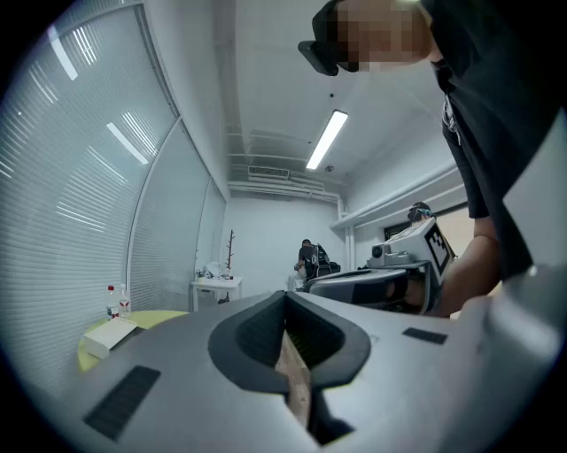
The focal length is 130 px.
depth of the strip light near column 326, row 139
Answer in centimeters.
180.0 cm

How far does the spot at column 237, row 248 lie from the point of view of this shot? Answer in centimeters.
314.7 cm

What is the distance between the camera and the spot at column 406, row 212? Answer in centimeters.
201.5 cm

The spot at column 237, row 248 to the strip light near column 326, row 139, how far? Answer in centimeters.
292.0 cm

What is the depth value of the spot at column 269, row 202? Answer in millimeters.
3560 mm

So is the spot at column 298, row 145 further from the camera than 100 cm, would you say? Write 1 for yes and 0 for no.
1

